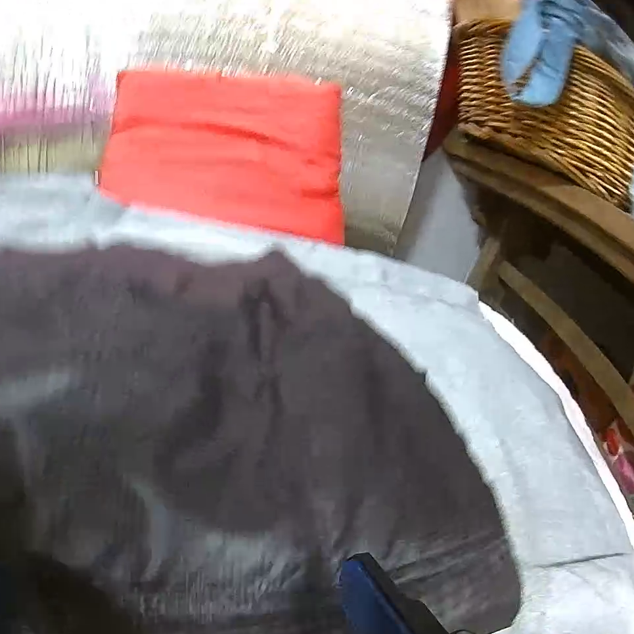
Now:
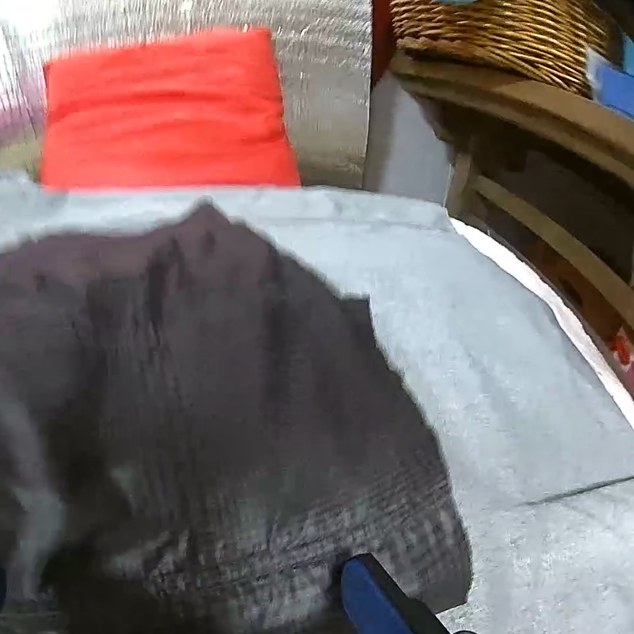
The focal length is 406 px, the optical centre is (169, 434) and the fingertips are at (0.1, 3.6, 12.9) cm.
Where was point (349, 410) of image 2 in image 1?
[423, 464]
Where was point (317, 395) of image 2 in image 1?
[400, 447]
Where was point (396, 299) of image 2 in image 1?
[441, 375]
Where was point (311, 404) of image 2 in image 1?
[394, 454]
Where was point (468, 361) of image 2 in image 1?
[497, 440]
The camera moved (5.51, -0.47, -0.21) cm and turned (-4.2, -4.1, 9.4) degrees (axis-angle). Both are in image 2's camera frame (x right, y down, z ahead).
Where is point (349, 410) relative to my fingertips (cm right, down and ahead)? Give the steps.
Match in image 1: (423, 464)
Lens distortion: too large to triangulate
Depth by eye ≈ 14.3 cm
Right of the camera ≈ 6.8 cm
Down from the camera ≈ -0.9 cm
From the fingertips = (right, down, depth) - fingertips = (6.8, -0.9, 14.3) - (0.1, 3.6, 12.9) = (6.7, -4.5, 1.4) cm
Between the fingers? no
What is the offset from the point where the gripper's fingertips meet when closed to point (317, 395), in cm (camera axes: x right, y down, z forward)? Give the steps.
Match in image 1: (400, 447)
Lens distortion: too large to triangulate
Depth by eye ≈ 14.8 cm
Right of the camera ≈ 5.7 cm
Down from the camera ≈ -1.5 cm
From the fingertips = (right, down, depth) - fingertips = (5.7, -1.5, 14.8) - (0.1, 3.6, 12.9) = (5.6, -5.1, 1.9) cm
Between the fingers? no
